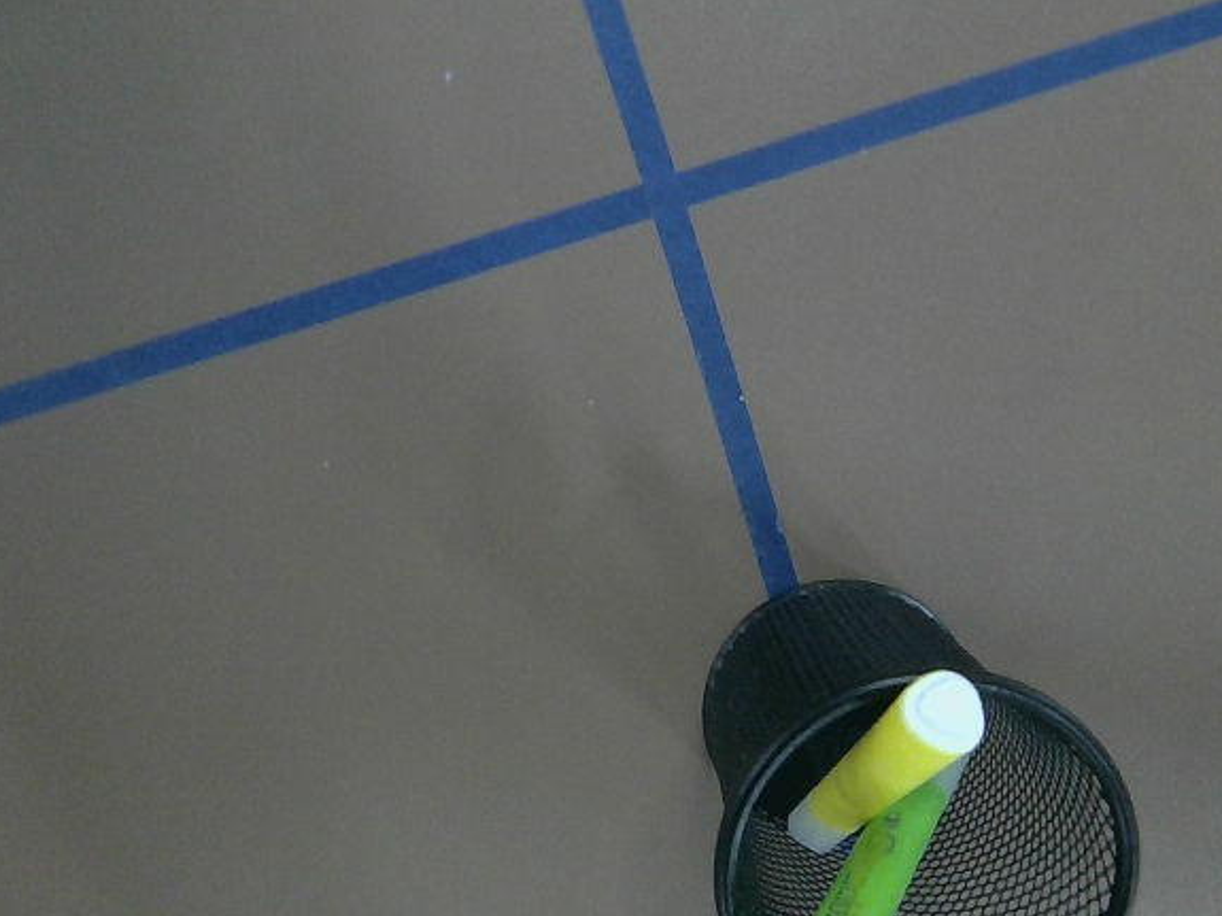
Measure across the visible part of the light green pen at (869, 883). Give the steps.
Real size ~ 1.2 cm
Edges: (844, 868), (900, 901)
Apparent size = sqrt((900 - 844)**2 + (901 - 868)**2) = 65 px
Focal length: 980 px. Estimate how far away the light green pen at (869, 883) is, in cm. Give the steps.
Depth = focal length * real size / apparent size = 980 * 1.2 / 65 = 18.1 cm
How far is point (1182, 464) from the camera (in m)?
0.29
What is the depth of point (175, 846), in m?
0.30
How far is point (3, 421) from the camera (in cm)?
28.2
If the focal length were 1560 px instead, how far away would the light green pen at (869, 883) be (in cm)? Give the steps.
Depth = focal length * real size / apparent size = 1560 * 1.2 / 65 = 28.8 cm
